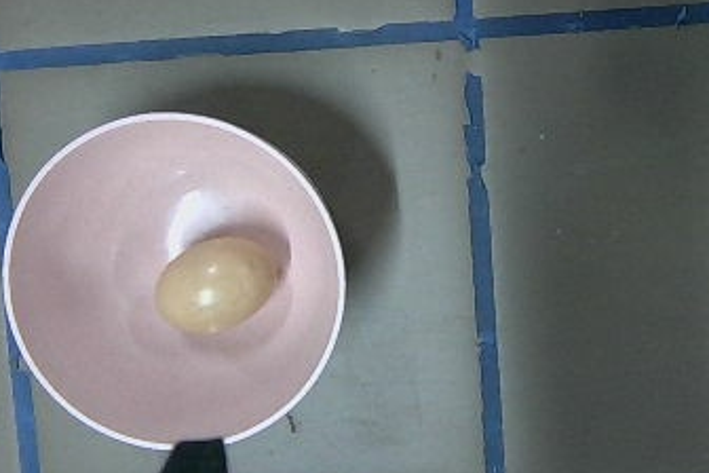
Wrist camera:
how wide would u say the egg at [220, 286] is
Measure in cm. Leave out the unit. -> 4.3
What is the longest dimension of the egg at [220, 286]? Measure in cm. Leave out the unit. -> 6.3
